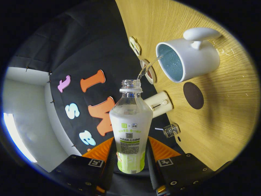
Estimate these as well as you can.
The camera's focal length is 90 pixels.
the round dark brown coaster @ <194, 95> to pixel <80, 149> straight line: 1.344 meters
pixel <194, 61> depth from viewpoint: 0.064 meters
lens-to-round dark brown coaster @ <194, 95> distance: 0.192 meters
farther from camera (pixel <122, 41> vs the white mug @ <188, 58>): pixel <122, 41>
